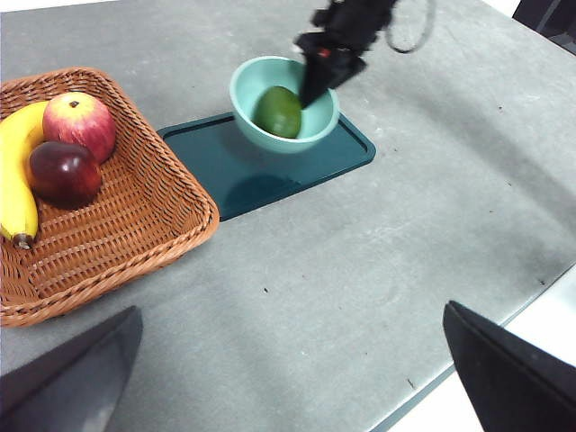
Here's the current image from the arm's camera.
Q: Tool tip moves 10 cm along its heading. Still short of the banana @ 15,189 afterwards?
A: Yes
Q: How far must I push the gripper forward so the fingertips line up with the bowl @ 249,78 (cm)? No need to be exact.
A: 41
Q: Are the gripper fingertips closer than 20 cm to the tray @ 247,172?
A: No
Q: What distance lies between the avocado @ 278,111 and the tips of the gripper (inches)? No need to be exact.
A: 15
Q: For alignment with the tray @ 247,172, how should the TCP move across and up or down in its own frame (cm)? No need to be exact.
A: left 6; down 5
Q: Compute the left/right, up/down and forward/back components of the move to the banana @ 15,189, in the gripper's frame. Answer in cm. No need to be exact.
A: left 26; down 4; forward 26
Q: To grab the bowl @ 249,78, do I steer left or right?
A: left
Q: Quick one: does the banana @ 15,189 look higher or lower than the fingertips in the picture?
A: Higher
